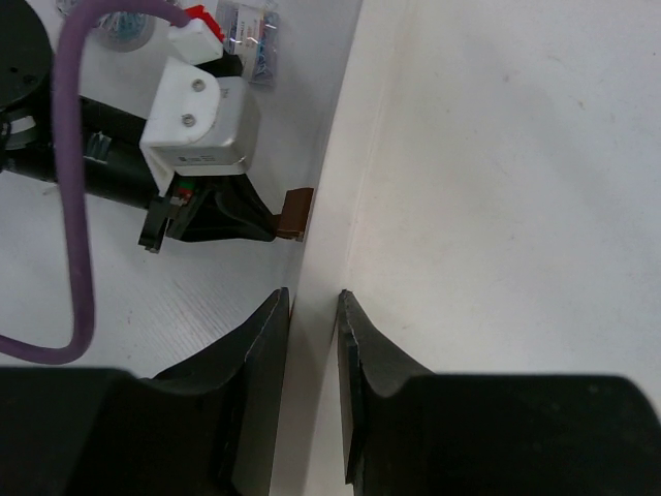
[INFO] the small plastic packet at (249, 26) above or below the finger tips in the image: above
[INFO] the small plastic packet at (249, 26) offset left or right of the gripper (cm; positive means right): -7
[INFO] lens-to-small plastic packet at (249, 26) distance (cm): 37
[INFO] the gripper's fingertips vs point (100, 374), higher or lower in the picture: higher
